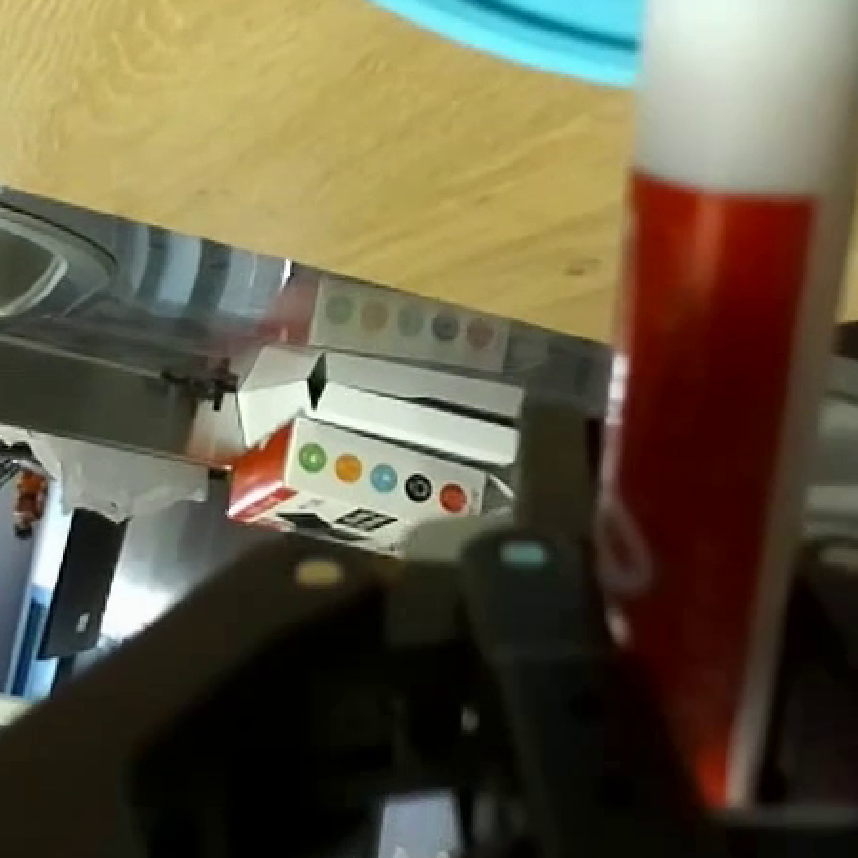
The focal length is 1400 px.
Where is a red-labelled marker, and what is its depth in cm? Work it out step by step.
Position in the image: (731, 386)
Endpoints: (614, 365), (823, 383)
Apparent size = √((823 - 614)² + (383 - 365)²) = 210 px
Physical size ≈ 1.8 cm
Depth = focal length · physical size / apparent size = 1400 · 1.8 / 210 = 12.0 cm
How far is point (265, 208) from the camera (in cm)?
53.6
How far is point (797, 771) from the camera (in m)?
0.12
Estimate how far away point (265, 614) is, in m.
0.12
